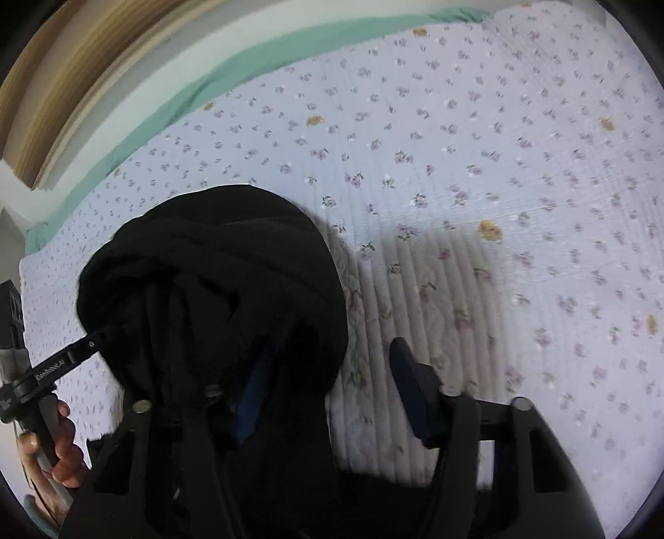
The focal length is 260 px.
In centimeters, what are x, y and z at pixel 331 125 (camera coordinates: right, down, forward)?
(0.0, -16.4, 24.1)

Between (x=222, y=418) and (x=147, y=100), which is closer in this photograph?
(x=222, y=418)

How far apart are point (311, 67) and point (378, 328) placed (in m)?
0.36

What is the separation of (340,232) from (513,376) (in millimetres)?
176

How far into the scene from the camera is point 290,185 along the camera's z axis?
24.0 centimetres

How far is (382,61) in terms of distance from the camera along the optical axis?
0.771 feet

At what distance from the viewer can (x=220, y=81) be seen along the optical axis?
0.34m

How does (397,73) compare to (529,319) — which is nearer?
(529,319)

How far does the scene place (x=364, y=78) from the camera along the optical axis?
0.789 feet

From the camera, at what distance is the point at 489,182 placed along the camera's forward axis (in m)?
0.17

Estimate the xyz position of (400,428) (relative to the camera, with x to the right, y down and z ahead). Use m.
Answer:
(0.048, 0.106, 0.151)

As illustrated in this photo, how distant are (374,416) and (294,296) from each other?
0.10 meters

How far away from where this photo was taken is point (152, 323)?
0.628 feet

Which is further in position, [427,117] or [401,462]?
[427,117]

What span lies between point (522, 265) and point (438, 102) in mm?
184

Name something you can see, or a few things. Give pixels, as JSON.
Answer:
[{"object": "black garment", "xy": [216, 282]}]

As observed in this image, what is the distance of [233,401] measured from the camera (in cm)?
7.1

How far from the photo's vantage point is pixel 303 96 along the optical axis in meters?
0.27
